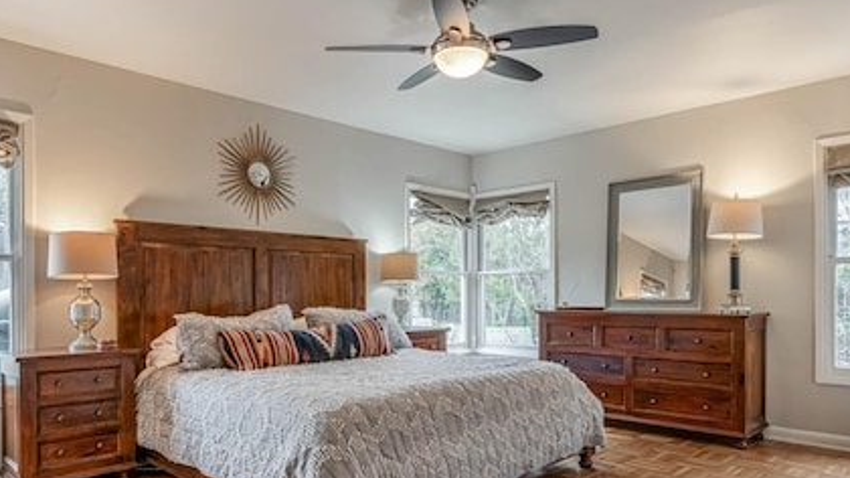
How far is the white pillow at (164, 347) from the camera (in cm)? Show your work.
Opposite edges: (171, 326), (171, 366)
Real size ≈ 25.3 cm
Size in pixels = 366 - 326 = 40 px
Focal length ≈ 580 px
Depth = focal length × real size / size in pixels = 580 × 25.3 / 40 = 366.9 cm
